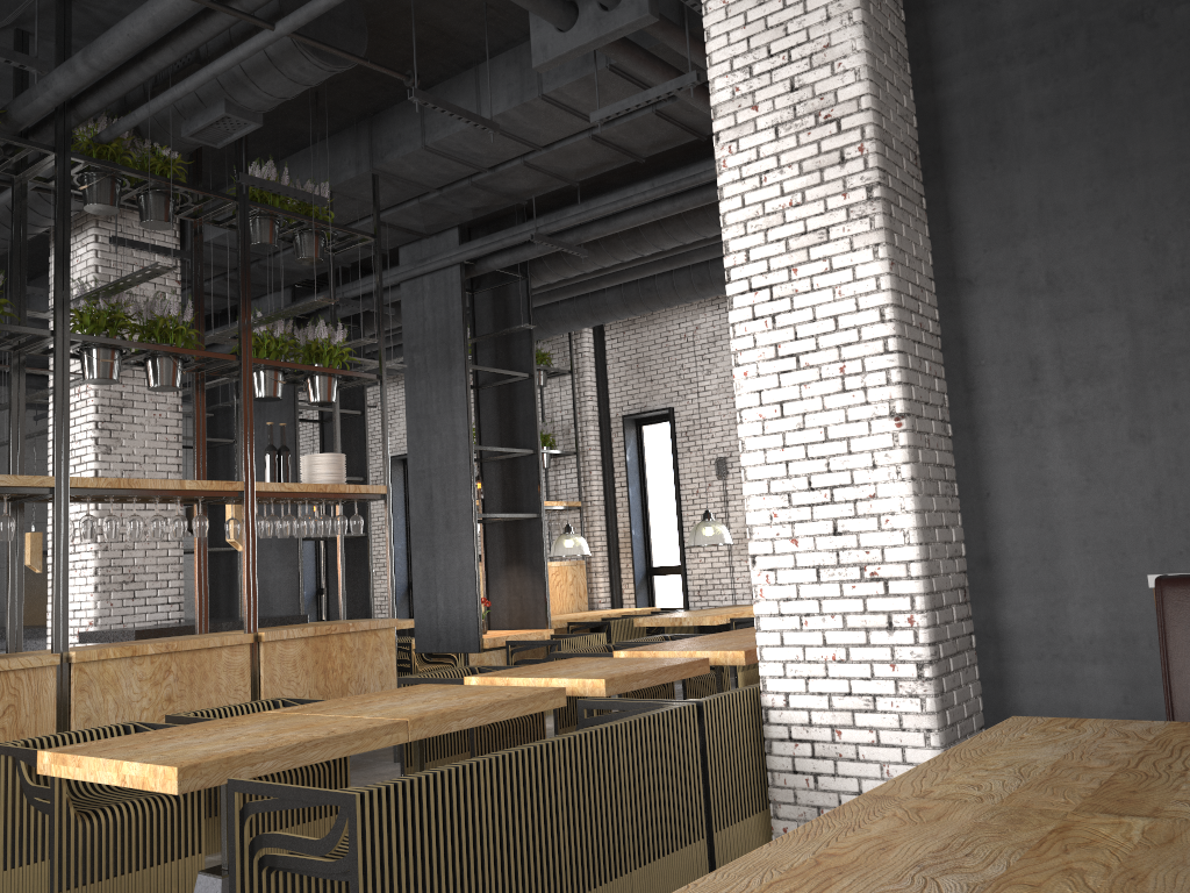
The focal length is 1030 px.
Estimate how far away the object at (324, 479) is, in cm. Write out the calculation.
Opposite edges: (301, 479), (346, 479)
Physical size ≈ 33.8 cm
Size in pixels = 346 - 301 = 45 px
Distance = focal length · physical size / size in pixels = 1030 · 33.8 / 45 = 773.6 cm
